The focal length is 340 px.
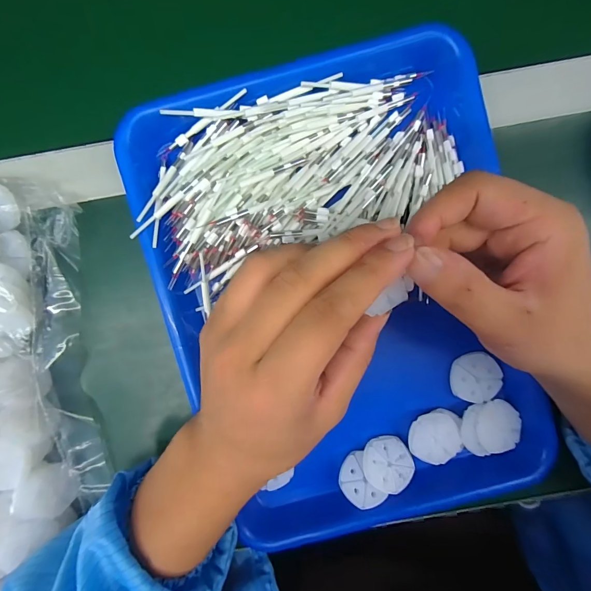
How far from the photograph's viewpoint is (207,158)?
232 mm

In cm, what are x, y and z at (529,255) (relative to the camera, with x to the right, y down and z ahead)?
(11.2, -1.9, 16.4)

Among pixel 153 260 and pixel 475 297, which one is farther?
pixel 153 260

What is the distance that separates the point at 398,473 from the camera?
0.841 ft

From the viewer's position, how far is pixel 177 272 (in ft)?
0.747

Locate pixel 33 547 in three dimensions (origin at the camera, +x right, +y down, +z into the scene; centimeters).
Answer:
(-18.8, 18.0, 24.1)

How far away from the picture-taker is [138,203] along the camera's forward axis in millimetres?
233

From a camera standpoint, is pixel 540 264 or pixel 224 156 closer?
pixel 540 264

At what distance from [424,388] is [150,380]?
0.729 feet

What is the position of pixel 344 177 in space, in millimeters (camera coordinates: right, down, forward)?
(35, -84, 242)

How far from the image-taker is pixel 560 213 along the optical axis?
0.159 meters

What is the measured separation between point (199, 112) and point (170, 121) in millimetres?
36

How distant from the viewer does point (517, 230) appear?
0.165 meters

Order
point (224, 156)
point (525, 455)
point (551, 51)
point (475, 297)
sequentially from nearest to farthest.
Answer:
point (475, 297), point (224, 156), point (525, 455), point (551, 51)

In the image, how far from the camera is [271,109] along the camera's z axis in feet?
0.772

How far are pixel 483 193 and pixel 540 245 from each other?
3.6 centimetres

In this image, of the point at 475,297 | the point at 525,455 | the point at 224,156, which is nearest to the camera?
the point at 475,297

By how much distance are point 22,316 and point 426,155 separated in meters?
0.307

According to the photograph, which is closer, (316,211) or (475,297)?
(475,297)

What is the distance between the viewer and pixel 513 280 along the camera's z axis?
0.170 meters

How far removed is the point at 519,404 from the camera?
0.262 m

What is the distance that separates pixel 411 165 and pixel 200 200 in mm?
151

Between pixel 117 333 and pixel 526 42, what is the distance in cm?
74.6
